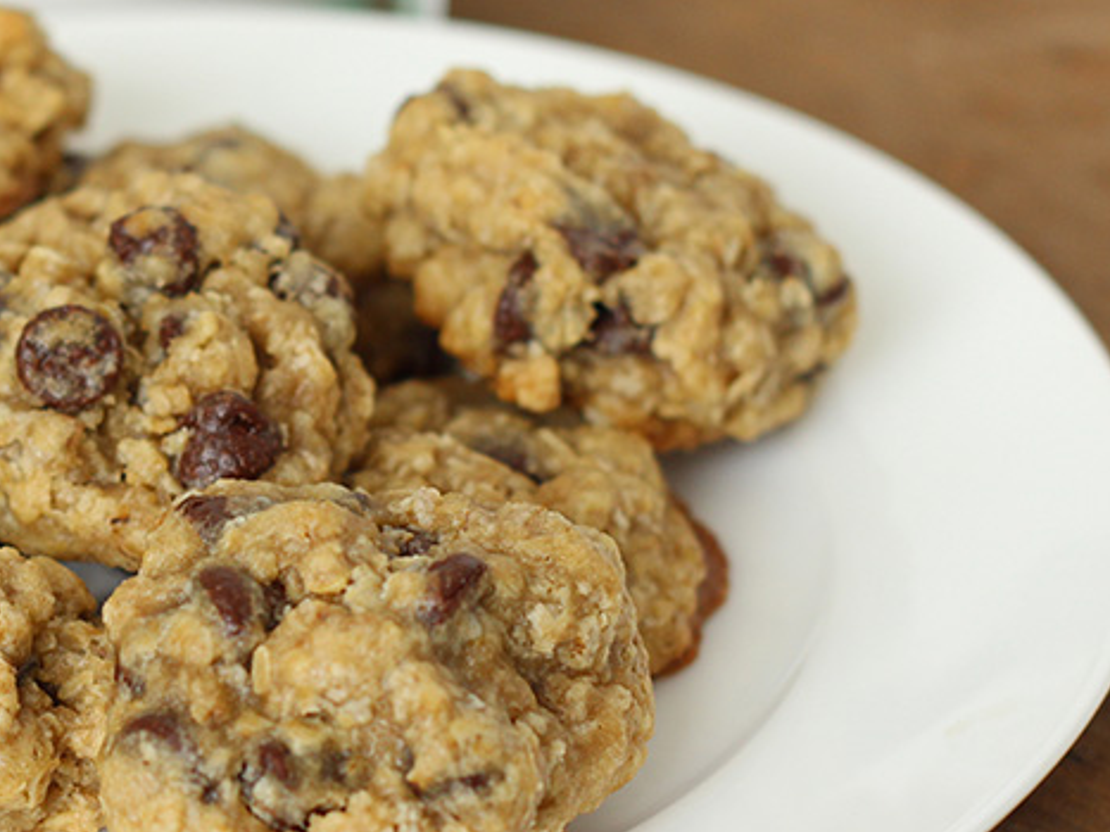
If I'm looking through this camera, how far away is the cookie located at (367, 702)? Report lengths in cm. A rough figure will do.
~36 cm
